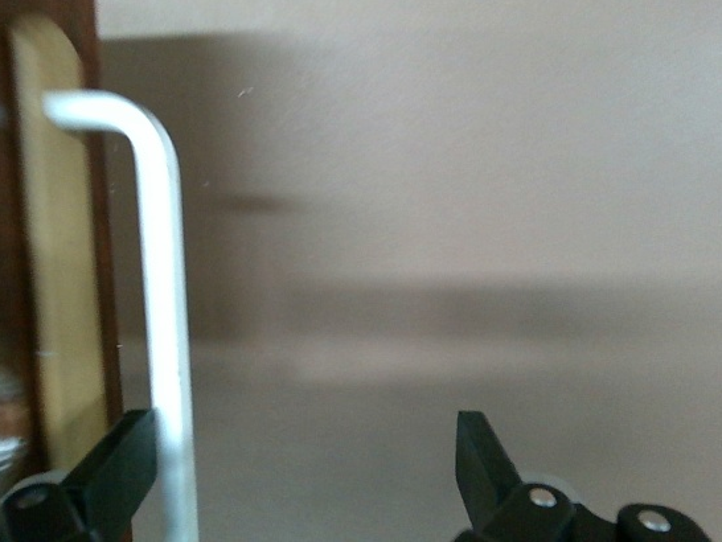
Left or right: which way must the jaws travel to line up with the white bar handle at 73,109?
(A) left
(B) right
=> A
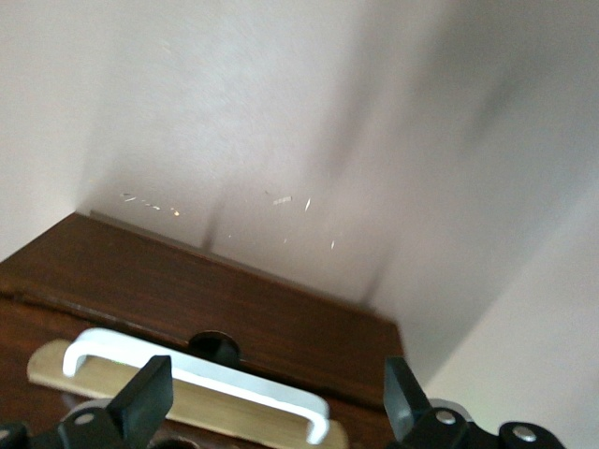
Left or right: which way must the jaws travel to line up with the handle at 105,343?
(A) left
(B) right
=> A
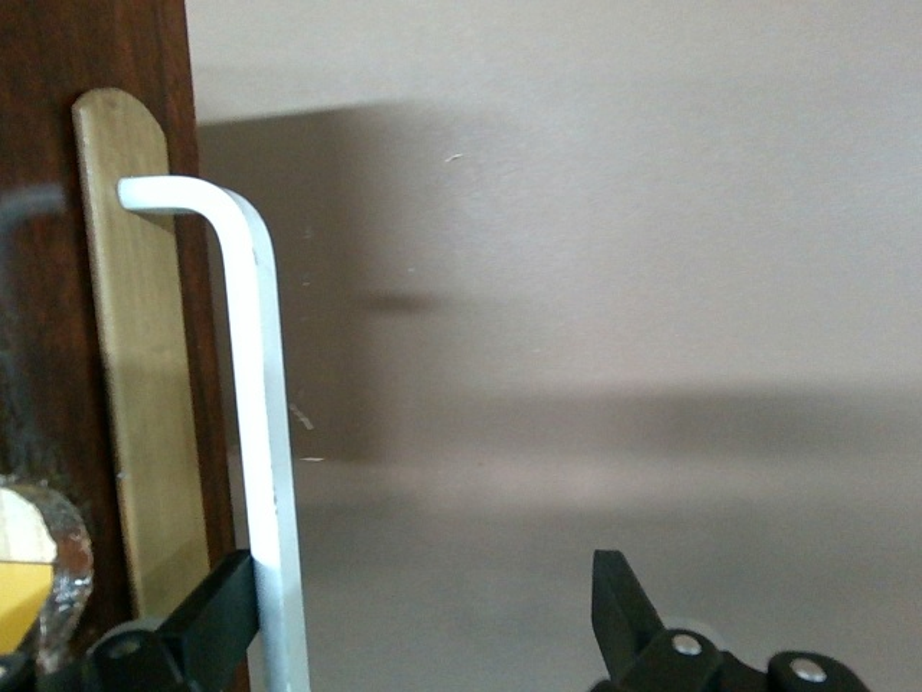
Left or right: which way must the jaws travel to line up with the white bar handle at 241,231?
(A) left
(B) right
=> A
